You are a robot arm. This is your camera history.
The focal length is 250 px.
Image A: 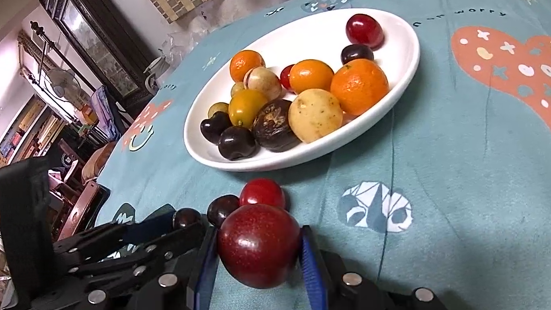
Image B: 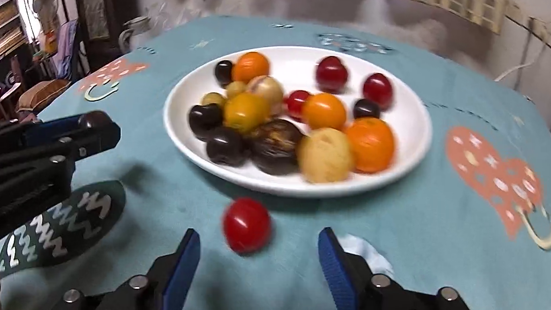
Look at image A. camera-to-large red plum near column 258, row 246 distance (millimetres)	103
